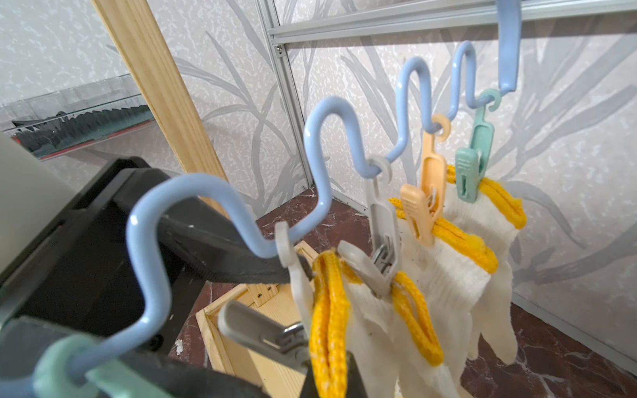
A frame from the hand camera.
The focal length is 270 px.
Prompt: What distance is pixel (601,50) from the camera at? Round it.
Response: 25 cm.

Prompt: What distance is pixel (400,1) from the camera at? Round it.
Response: 39 cm.

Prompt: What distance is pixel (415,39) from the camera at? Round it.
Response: 40 cm.

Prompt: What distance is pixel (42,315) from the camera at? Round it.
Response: 9 cm.

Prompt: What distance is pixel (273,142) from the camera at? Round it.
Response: 78 cm.

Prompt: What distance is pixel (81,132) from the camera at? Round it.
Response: 50 cm.

